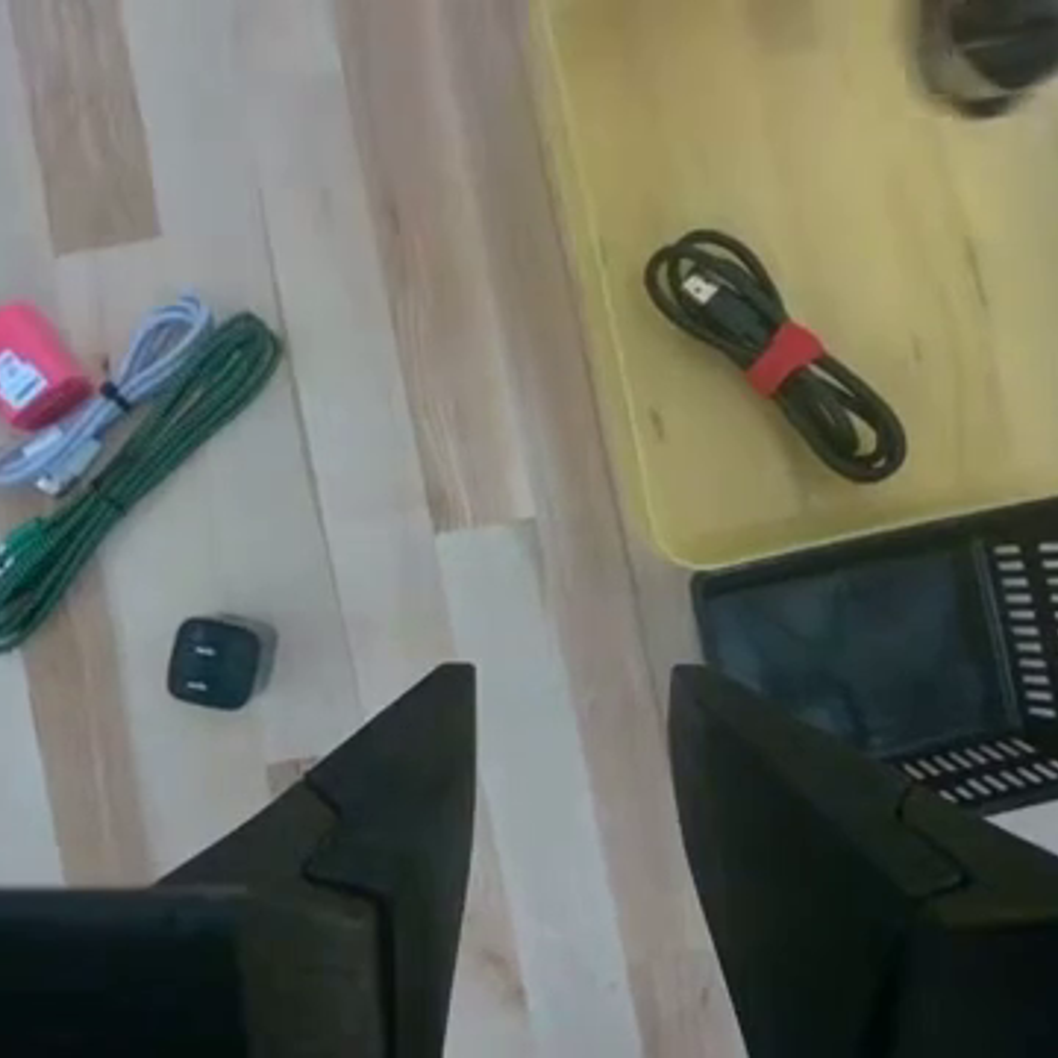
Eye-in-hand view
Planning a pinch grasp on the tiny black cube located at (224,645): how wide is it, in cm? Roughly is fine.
3 centimeters

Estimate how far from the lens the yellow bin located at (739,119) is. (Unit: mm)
411 millimeters

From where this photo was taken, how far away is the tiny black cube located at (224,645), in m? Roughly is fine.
0.36 meters

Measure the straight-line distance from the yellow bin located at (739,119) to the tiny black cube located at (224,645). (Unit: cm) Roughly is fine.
31 centimeters

